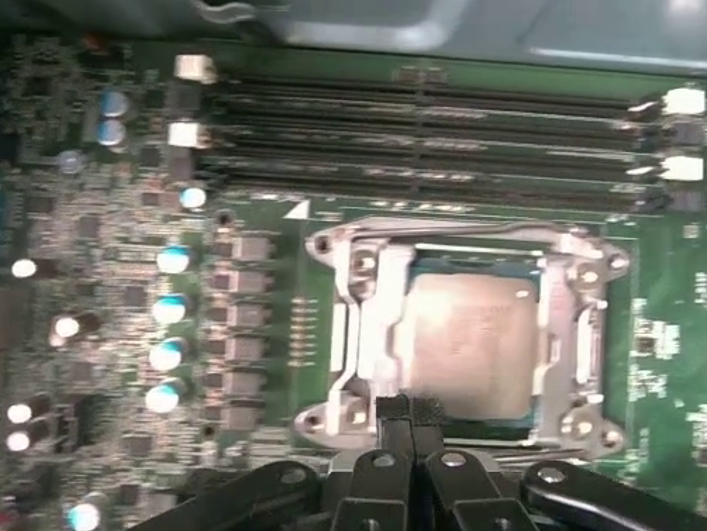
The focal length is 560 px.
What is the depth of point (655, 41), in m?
0.167
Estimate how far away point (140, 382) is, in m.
0.176
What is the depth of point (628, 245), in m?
0.185
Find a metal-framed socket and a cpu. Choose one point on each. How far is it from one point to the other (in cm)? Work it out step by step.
Metal-framed socket: pixel (348, 330), depth ≈ 17.5 cm
Cpu: pixel (468, 344), depth ≈ 17.2 cm
Gap in the image plane ≈ 3.7 cm
Depth gap = 17.5 − 17.2 = 0.3 cm
Straight-line distance = √(gap in the image plane² + depth gap²) = √(3.7² + 0.3²) = 3.7 cm
